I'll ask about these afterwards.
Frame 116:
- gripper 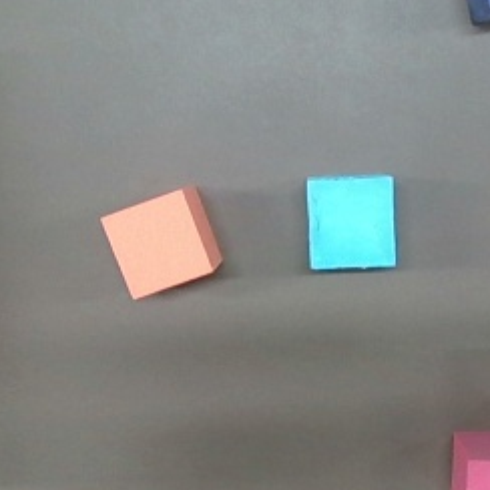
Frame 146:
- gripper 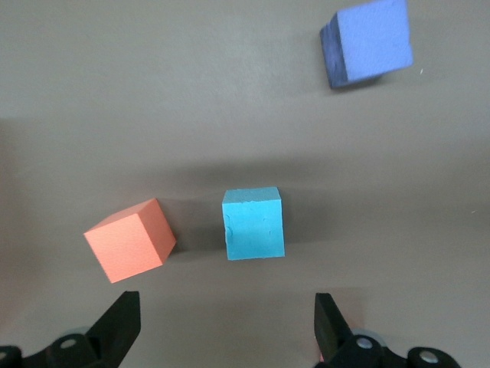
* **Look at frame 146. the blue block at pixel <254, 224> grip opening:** 5.8 centimeters
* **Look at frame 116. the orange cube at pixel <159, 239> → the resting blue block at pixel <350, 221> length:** 13.0 centimeters
